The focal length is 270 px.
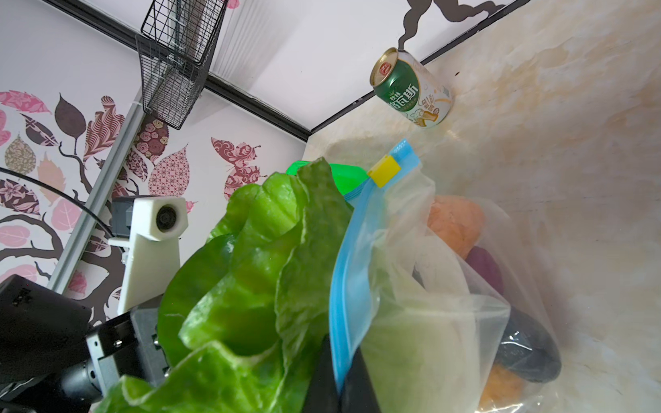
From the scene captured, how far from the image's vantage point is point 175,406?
0.09m

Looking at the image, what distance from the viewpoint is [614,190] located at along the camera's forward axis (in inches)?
8.26

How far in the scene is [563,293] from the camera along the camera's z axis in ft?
0.72

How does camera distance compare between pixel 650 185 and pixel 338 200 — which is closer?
pixel 338 200

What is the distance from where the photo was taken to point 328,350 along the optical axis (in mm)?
82

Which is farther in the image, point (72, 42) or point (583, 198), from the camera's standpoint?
point (72, 42)

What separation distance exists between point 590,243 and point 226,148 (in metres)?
0.82

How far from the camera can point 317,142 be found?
79.5 cm

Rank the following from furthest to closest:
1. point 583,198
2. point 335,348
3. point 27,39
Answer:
point 27,39, point 583,198, point 335,348

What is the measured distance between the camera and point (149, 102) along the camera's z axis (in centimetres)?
69.1

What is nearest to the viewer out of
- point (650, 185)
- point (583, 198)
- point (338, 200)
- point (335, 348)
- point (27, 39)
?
point (335, 348)

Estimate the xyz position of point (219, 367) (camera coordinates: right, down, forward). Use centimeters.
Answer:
(-3.4, 4.6, 8.6)

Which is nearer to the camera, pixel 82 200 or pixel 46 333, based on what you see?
pixel 46 333

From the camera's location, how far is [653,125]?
20.0 cm

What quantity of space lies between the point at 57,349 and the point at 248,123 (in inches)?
28.44

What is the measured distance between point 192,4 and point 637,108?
0.69 m

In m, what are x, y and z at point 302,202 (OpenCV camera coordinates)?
(-0.010, -0.002, 0.101)

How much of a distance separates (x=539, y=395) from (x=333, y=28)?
0.58 meters

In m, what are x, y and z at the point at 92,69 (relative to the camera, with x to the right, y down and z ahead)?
(-0.579, -0.316, 0.663)

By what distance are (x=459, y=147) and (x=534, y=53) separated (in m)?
0.13

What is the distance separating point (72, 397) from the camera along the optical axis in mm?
232

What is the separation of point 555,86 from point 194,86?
2.026 feet

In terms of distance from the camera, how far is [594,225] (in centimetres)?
21.4
